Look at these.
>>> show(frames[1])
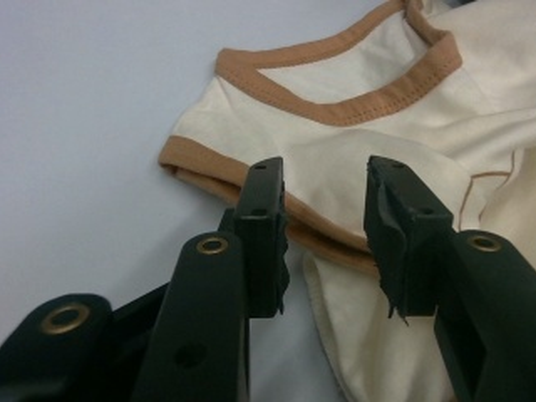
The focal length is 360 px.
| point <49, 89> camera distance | 15.3 centimetres |
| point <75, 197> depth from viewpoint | 13.5 centimetres |
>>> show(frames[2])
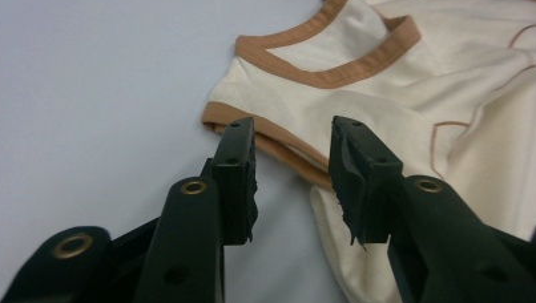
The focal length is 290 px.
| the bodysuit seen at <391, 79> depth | 17.5 centimetres |
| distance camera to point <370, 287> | 10.3 centimetres |
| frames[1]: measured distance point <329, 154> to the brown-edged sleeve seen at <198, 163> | 5.0 centimetres |
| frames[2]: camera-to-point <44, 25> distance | 16.8 centimetres |
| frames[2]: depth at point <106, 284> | 5.6 centimetres |
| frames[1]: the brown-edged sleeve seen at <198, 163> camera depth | 13.6 centimetres |
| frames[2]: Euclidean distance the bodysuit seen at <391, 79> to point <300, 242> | 11.4 centimetres |
